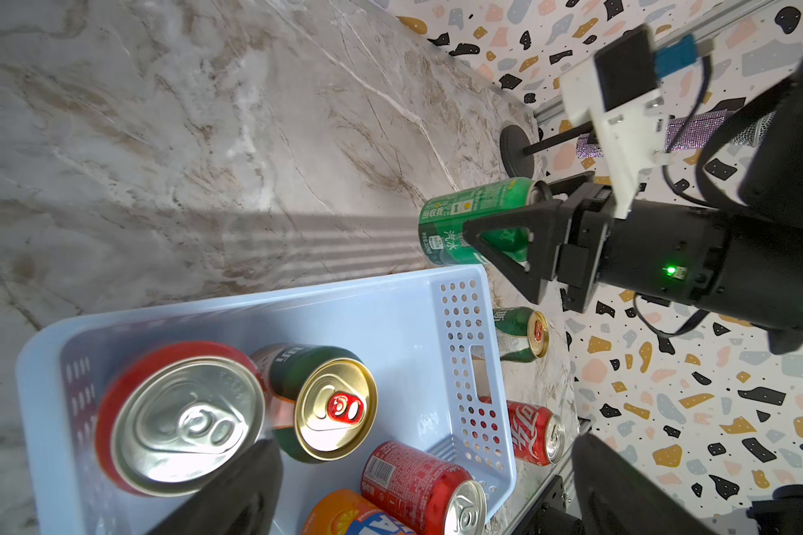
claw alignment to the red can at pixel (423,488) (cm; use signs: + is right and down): [+0, +17]
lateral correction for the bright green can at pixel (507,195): right
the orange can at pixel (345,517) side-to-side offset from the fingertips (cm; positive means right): -6
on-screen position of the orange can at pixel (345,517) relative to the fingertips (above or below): below
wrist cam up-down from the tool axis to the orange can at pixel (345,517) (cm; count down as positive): +18
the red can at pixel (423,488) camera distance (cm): 25
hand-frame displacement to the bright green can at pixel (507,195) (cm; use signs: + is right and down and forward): [+6, -4, +16]
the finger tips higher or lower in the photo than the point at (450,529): higher
